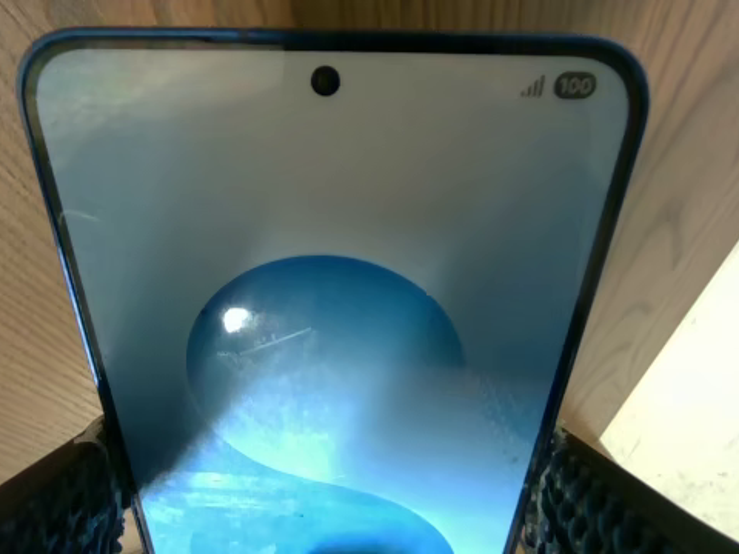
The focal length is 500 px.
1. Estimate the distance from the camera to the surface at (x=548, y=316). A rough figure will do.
74 millimetres
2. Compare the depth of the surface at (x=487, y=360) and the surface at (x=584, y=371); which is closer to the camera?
the surface at (x=487, y=360)
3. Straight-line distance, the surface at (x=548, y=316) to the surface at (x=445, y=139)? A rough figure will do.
30 millimetres
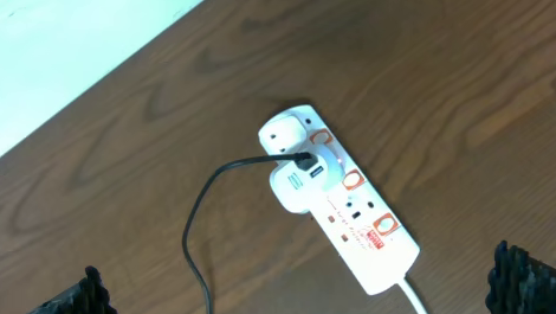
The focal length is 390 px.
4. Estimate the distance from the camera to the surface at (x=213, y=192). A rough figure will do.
450 millimetres
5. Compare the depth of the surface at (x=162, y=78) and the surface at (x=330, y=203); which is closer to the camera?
the surface at (x=330, y=203)
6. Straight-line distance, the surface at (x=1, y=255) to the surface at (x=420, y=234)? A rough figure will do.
526 millimetres
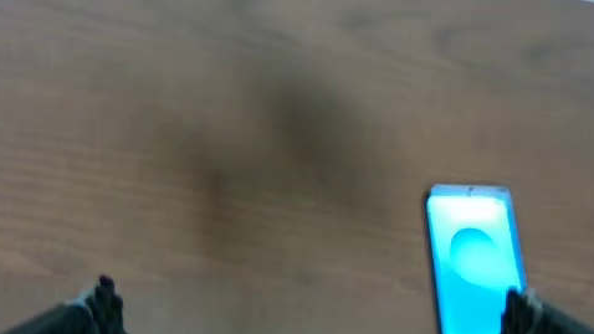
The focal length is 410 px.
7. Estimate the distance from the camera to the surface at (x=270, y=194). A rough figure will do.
311 millimetres
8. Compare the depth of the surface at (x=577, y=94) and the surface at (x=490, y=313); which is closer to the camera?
the surface at (x=490, y=313)
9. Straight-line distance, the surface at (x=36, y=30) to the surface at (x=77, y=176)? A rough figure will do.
135 millimetres
